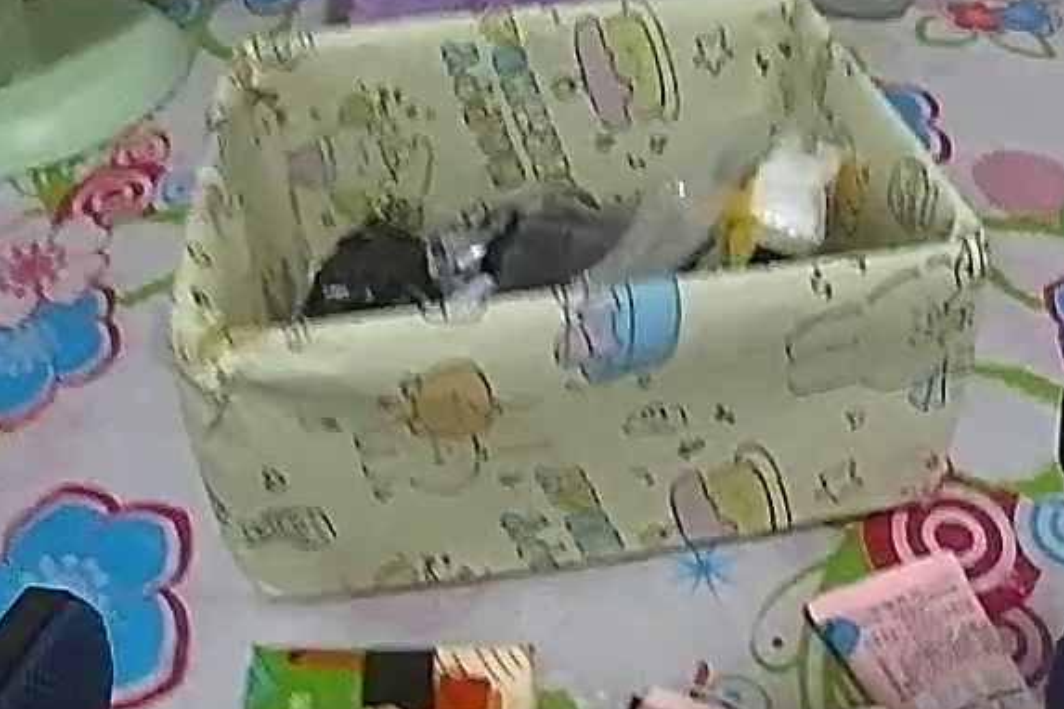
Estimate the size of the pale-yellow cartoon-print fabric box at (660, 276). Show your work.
True size: about 19.3 cm
Edges: (174, 327), (983, 243)
Apparent size = sqrt((983 - 174)^2 + (327 - 243)^2) = 813 px
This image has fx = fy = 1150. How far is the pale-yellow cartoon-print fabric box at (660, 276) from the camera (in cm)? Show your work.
Distance = focal length * true size / apparent size = 1150 * 19.3 / 813 = 27.3 cm
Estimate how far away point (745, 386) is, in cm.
27.6
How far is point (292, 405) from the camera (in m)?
0.25
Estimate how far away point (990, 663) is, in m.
0.26
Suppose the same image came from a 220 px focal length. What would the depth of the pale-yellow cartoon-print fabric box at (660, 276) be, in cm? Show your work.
Distance = focal length * true size / apparent size = 220 * 19.3 / 813 = 5.2 cm
